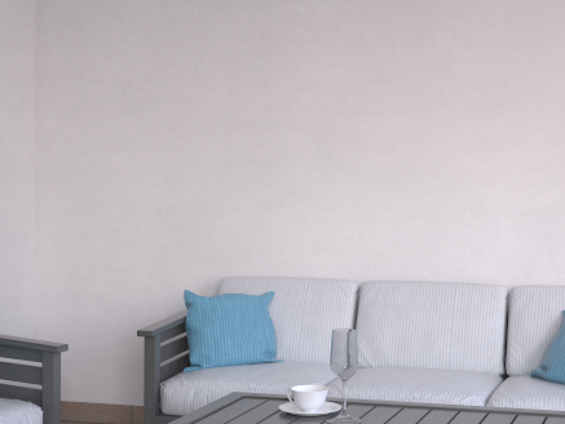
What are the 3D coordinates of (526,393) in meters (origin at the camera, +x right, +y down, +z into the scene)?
(0.93, 0.69, 4.34)

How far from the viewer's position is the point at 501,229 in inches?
200

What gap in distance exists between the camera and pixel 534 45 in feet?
16.4

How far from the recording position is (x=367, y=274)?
530 centimetres

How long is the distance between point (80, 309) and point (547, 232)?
234 centimetres

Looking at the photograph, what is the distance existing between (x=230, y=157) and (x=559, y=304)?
5.63ft

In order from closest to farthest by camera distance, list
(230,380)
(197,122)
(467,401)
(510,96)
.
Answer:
1. (467,401)
2. (230,380)
3. (510,96)
4. (197,122)

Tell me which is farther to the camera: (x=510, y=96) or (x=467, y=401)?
(x=510, y=96)

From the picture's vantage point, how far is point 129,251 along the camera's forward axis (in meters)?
5.70

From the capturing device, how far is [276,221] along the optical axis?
5441 millimetres

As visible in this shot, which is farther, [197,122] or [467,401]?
[197,122]

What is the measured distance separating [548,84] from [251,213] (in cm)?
152

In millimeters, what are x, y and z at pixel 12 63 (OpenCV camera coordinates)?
(-1300, -718, 5648)

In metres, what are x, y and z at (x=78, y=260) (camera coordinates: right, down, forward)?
(-1.01, 0.24, 5.80)

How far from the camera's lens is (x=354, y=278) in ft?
17.5

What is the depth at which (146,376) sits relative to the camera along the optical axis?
4784 mm

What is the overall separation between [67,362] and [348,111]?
1901mm

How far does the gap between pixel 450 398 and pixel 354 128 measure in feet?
4.82

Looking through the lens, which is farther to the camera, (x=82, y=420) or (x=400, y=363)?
(x=82, y=420)

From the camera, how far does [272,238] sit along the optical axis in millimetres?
5451

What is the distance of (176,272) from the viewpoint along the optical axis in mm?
5622

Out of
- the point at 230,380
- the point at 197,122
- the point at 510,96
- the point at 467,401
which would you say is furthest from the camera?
the point at 197,122

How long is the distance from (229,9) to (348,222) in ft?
3.85
